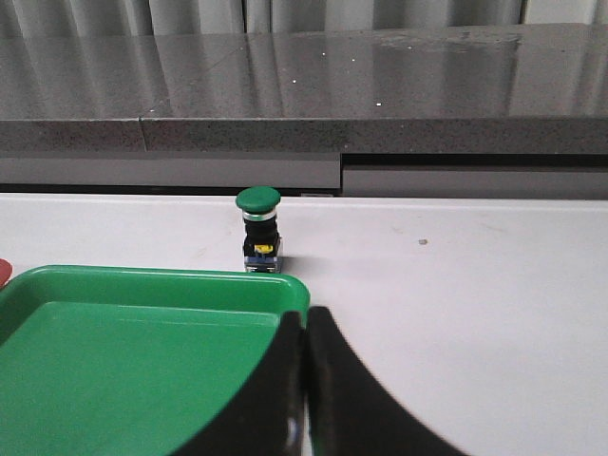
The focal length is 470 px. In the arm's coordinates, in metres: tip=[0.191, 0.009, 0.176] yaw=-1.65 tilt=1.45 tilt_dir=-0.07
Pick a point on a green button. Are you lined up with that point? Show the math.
Green button: pixel (256, 199)
Where the gripper would land if lowered vertically: below the image
Gap right in the image ≈ -0.046 m
Gap up in the image ≈ 0.264 m
Image right, in the arm's axes = (cos(yaw), sin(yaw)) = (cos(-1.65), sin(-1.65)) = (-0.079, -0.997)
Image up, in the arm's axes = (-sin(yaw), cos(yaw)) = (0.997, -0.079)
Move = gap right · image right + gap up · image up = -0.046 · (-0.079, -0.997) + 0.264 · (0.997, -0.079) = (0.267, 0.025) m
Target = tip + move = (0.191, 0.009) + (0.267, 0.025) = (0.458, 0.034) m
Distance to move = √(0.267² + 0.025²) = 0.268 m
Lined up (within 0.02 m)? 0.268 ≥ 0.02, so no
